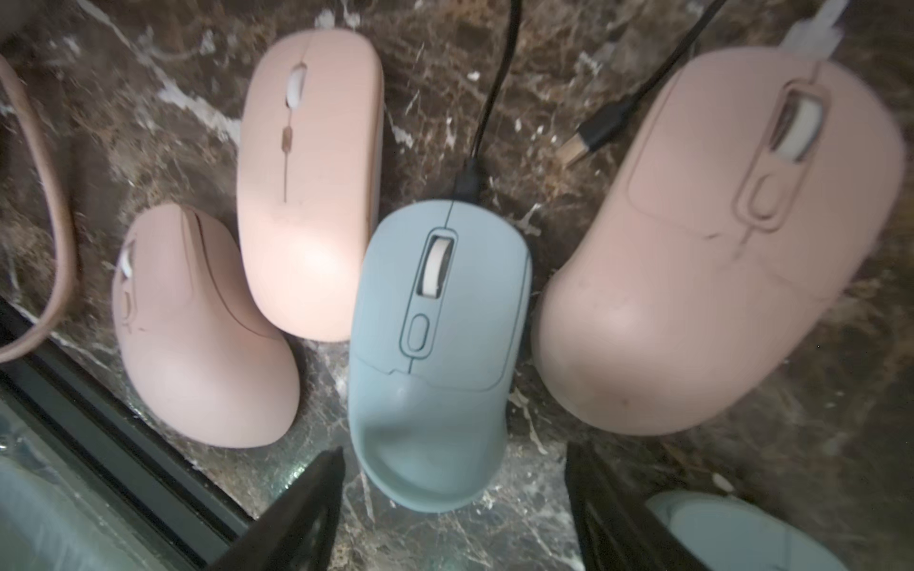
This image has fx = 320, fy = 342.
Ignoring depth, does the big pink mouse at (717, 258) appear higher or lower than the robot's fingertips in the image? higher
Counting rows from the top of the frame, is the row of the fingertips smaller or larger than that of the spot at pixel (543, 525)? smaller
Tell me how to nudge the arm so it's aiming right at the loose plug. 0.04 m to the right / 0.08 m up
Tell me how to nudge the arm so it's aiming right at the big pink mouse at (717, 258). 0.06 m to the right / 0.06 m up
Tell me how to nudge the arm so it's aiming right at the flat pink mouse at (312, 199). 0.05 m to the left / 0.06 m up
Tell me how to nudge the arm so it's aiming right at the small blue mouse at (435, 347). 0.01 m to the left / 0.03 m up
